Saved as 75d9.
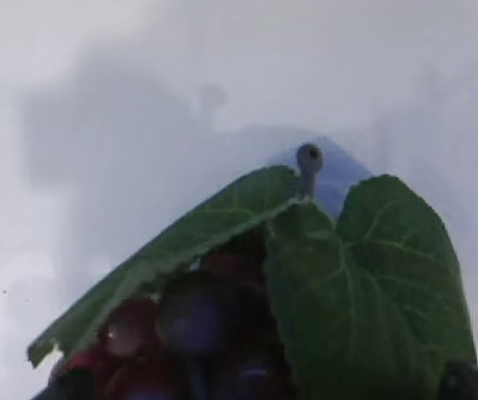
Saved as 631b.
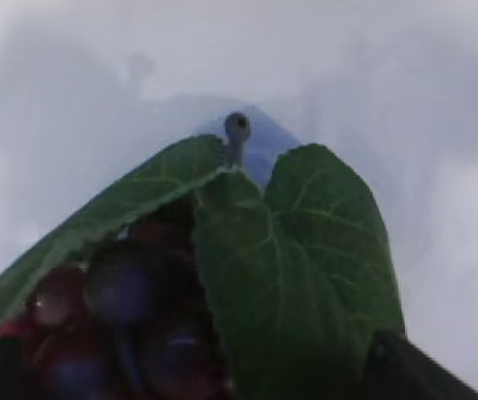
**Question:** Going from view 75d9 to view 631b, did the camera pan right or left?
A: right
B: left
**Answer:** A

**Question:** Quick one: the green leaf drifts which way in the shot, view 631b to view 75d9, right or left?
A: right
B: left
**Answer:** A

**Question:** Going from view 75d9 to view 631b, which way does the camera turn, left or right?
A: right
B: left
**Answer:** A

